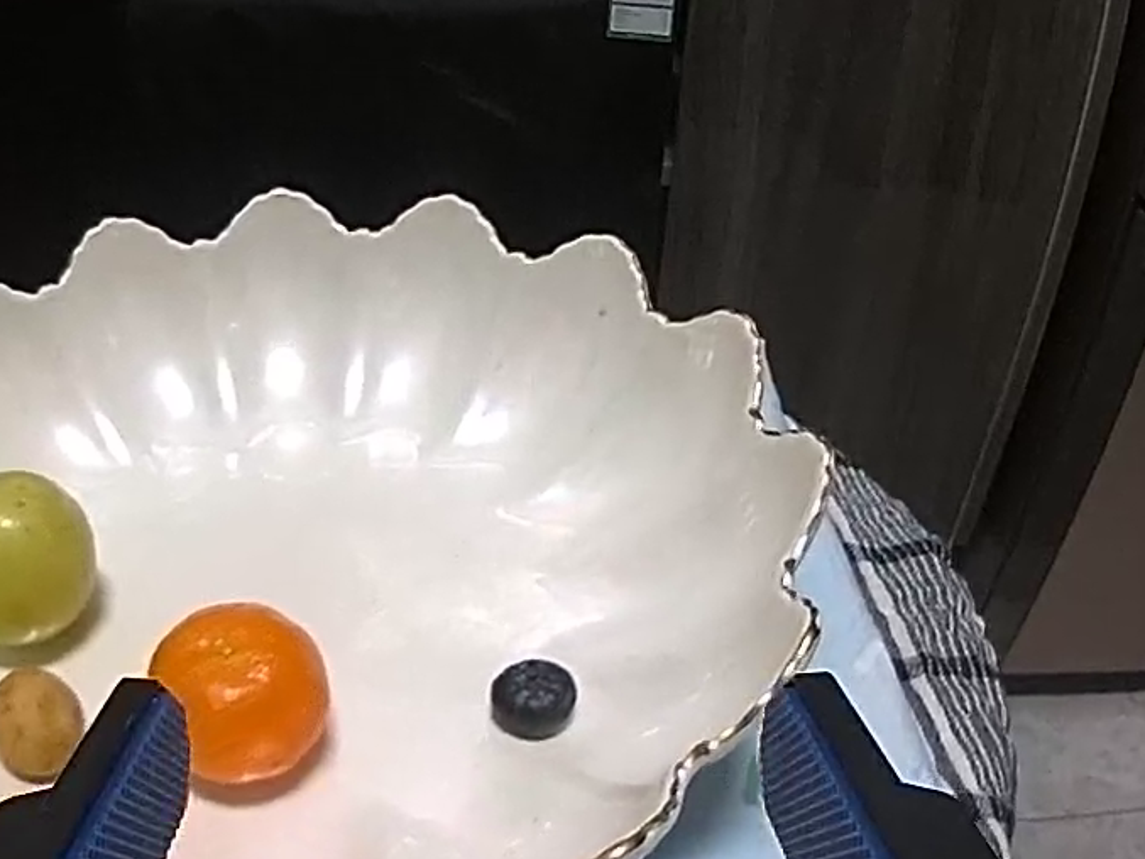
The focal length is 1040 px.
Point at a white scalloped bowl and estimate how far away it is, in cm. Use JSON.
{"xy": [443, 447], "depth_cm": 35.3}
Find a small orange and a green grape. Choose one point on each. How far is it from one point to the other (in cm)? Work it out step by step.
Small orange: pixel (247, 675), depth: about 23.0 cm
Green grape: pixel (12, 547), depth: about 25.5 cm
Gap across the image: about 7.4 cm
Depth gap = 25.5 - 23.0 = 2.5 cm
Total distance = sqrt(gap across the image^2 + depth gap^2) = sqrt(7.4^2 + 2.5^2) = 7.8 cm
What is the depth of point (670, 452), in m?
0.305
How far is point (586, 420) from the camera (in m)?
0.334
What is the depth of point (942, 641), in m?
0.292
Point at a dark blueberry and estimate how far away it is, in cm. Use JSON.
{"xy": [528, 699], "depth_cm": 25.5}
